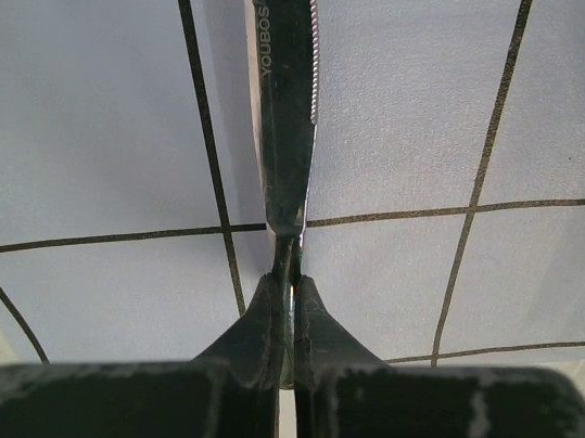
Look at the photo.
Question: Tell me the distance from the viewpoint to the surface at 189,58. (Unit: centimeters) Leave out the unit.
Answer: 10.7

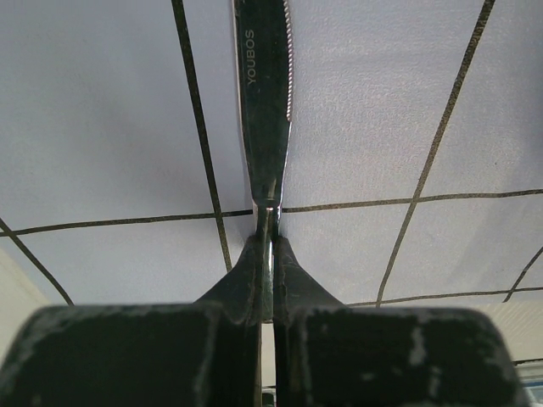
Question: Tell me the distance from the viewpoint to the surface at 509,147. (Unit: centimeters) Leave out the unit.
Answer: 12.3

